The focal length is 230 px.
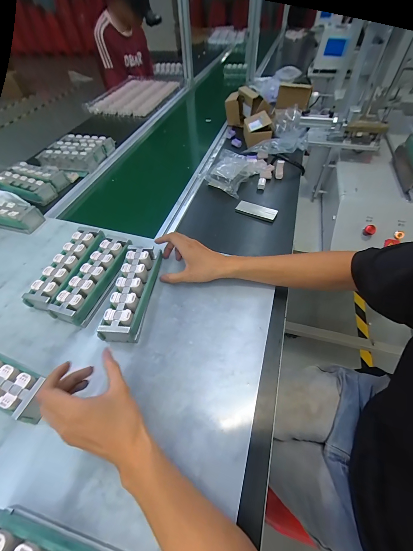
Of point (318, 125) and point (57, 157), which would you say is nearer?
point (318, 125)

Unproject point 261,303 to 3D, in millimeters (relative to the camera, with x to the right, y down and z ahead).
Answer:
(106, 54, 447)

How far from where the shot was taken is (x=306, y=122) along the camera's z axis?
68.3cm

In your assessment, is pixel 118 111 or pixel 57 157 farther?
pixel 118 111

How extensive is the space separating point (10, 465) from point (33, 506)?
63 millimetres

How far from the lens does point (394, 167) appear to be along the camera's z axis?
678 mm

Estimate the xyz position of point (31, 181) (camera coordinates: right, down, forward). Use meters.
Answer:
(-0.531, -0.284, 0.700)

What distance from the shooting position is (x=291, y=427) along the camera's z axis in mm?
439

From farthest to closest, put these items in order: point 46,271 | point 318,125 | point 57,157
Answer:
point 57,157 → point 318,125 → point 46,271

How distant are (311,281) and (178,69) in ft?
6.14

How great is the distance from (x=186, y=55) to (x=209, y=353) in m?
1.63

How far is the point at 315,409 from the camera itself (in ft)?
1.43

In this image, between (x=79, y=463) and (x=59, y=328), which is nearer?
(x=79, y=463)

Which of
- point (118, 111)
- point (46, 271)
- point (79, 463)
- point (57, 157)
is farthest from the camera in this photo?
point (118, 111)

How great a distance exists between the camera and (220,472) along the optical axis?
29.2 cm

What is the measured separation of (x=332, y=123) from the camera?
0.66 m

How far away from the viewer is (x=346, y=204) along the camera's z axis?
1.954 feet

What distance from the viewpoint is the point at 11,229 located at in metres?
0.59

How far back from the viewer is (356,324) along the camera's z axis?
121.8cm

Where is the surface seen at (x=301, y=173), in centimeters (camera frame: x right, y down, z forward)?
(31.3, -33.9, 76.7)

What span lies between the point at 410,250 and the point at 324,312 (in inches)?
39.49

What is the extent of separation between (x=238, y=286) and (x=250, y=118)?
2.619 feet

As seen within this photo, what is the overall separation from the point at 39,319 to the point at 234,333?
36.6 centimetres
